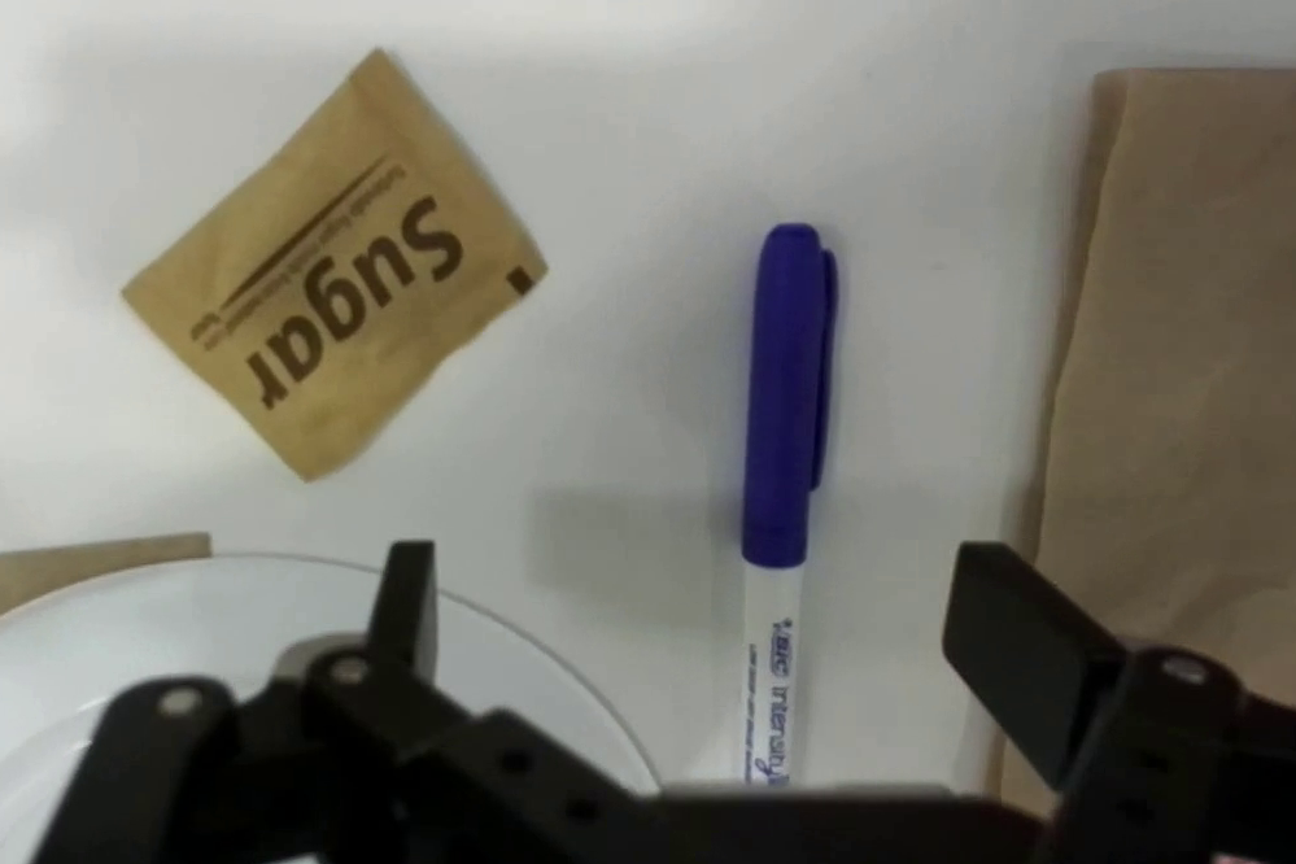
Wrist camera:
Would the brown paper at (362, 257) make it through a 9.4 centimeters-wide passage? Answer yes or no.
Yes.

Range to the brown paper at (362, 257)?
17.1 centimeters.

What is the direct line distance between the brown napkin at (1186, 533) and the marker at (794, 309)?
10.1 centimeters.

